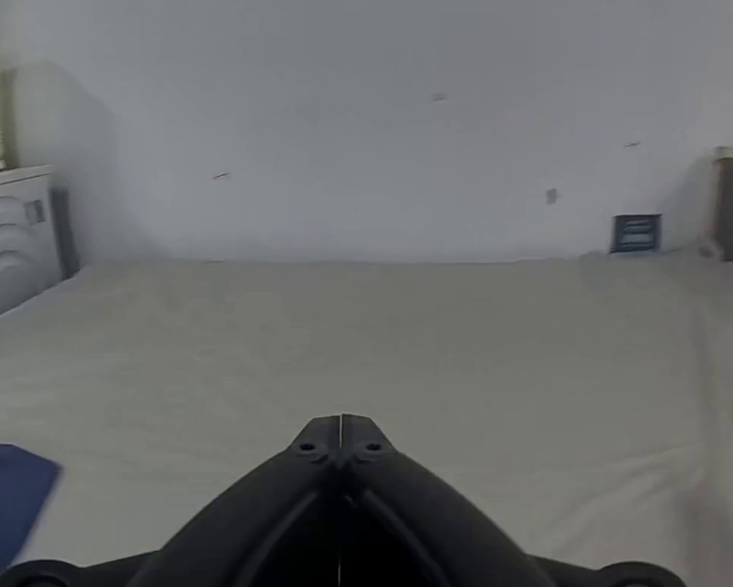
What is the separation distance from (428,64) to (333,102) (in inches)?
11.44

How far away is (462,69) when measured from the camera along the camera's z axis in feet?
3.494

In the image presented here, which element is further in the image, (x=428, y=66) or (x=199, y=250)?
(x=199, y=250)

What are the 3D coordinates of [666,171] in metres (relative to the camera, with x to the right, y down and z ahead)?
(0.964, -0.348, 1.122)

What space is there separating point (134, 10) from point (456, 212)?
3.976 feet

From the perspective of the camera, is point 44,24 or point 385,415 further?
point 44,24

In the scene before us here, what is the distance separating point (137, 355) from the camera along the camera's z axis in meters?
0.680

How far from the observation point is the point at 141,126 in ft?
3.838

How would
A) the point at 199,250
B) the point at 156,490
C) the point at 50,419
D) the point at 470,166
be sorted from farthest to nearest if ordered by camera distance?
the point at 199,250, the point at 470,166, the point at 50,419, the point at 156,490

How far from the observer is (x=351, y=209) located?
4.010 ft

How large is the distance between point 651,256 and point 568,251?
0.260 meters

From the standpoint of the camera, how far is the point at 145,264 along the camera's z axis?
3.812 ft

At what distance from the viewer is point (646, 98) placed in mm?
1048

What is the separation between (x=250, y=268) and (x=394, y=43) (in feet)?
2.445

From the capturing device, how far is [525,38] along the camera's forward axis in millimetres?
1020

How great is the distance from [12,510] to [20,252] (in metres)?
1.014

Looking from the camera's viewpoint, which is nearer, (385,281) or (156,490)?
(156,490)

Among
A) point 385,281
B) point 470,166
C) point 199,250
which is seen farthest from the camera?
point 199,250

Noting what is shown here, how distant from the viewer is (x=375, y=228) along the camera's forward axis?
1238 millimetres

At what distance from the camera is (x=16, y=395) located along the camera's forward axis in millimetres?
526

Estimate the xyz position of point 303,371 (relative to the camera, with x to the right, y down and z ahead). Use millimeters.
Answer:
(-96, 123, 659)

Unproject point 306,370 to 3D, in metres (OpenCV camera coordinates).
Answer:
(-0.092, 0.121, 0.663)

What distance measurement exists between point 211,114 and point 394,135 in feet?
1.810
